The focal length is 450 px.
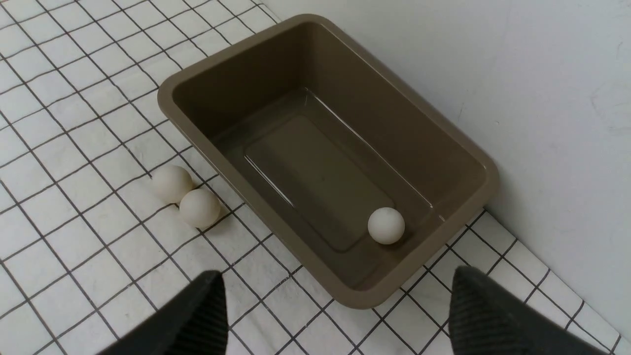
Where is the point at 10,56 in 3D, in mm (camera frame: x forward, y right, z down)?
(546, -384, -157)

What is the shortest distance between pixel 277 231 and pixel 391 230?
0.140 m

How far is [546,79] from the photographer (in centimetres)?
40.1

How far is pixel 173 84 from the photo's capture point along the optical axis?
0.456 meters

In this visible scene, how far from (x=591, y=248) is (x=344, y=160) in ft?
0.924

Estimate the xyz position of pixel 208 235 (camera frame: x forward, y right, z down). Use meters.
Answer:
(0.471, -0.122, 0.053)

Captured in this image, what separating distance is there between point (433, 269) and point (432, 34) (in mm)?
252

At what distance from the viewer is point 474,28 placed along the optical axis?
0.429 metres

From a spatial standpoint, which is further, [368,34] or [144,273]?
[368,34]

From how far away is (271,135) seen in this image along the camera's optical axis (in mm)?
551

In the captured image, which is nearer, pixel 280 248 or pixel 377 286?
pixel 377 286

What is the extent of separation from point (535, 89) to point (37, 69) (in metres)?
0.558

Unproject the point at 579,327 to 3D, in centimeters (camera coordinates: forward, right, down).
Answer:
(48.8, 27.7, 15.4)

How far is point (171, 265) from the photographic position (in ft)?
1.475

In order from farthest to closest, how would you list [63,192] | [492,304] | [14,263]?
[63,192] → [14,263] → [492,304]

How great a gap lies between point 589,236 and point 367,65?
0.294 meters

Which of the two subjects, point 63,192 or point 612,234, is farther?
point 63,192

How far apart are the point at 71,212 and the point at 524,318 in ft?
1.567

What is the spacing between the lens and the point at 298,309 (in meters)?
0.447

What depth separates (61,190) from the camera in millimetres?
471

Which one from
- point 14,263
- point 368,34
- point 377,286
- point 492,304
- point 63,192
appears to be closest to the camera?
point 492,304

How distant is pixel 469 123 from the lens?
1.625 ft

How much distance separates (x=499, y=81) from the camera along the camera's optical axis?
43.9 cm
